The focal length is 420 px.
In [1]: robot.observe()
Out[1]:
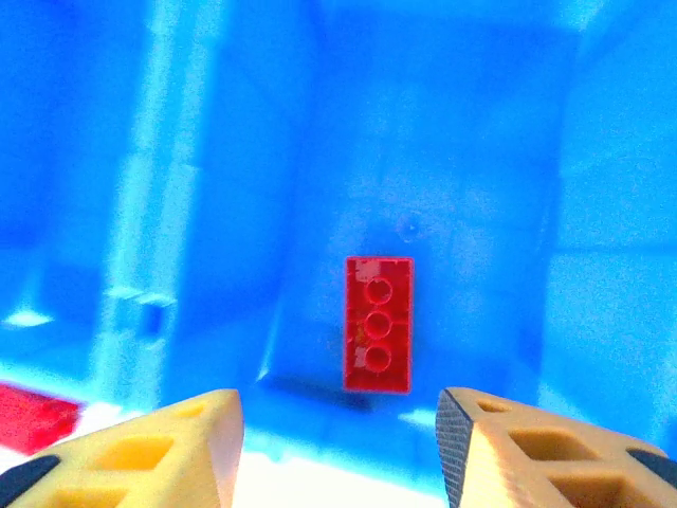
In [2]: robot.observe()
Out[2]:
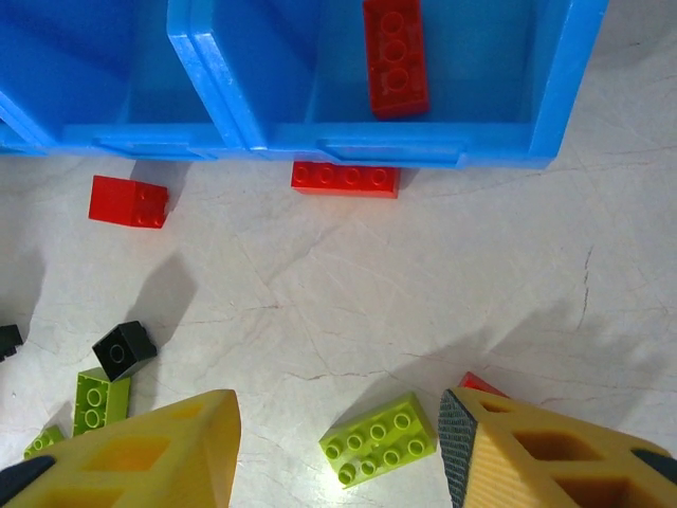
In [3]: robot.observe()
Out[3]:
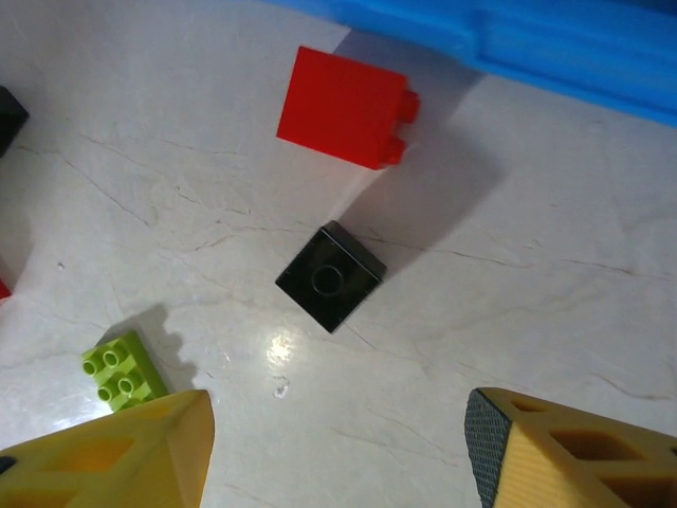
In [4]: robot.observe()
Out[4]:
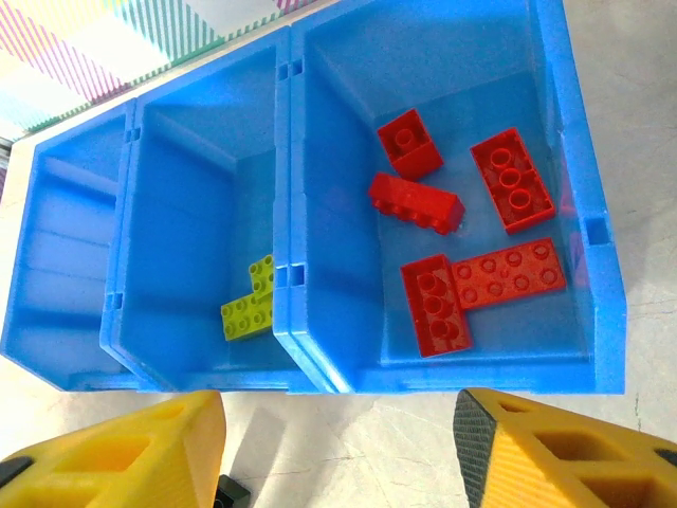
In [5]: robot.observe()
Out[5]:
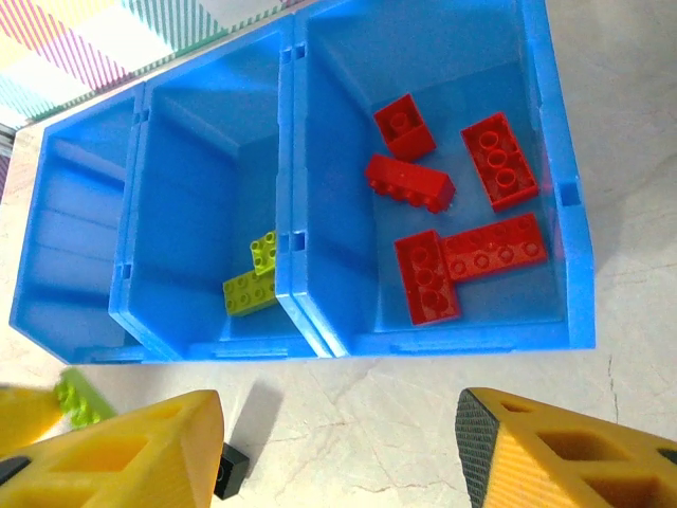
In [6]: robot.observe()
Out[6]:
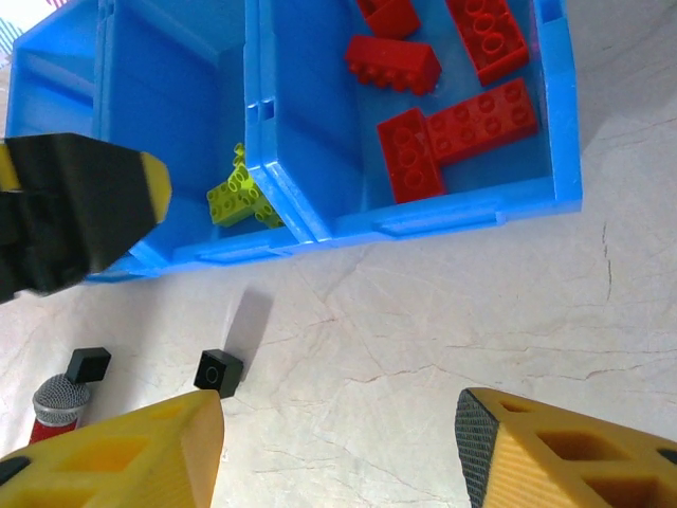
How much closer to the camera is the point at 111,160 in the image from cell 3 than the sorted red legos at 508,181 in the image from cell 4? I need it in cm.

7.9

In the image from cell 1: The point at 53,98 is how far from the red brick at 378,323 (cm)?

22.3

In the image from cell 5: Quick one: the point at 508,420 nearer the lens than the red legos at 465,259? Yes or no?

yes

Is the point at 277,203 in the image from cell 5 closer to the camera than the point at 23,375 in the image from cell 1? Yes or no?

no

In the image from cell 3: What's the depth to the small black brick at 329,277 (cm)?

16.4

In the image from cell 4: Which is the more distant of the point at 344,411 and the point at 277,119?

point at 344,411

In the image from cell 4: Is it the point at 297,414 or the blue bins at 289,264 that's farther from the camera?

point at 297,414

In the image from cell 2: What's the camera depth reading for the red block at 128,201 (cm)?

28.2

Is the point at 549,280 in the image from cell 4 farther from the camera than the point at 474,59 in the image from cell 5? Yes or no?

no

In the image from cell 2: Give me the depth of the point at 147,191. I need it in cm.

28.9

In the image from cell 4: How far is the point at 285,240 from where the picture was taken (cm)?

23.7

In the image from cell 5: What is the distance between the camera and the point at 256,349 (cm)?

31.1

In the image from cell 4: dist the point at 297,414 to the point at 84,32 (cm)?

50.6

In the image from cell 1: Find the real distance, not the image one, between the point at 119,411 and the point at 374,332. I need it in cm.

11.2

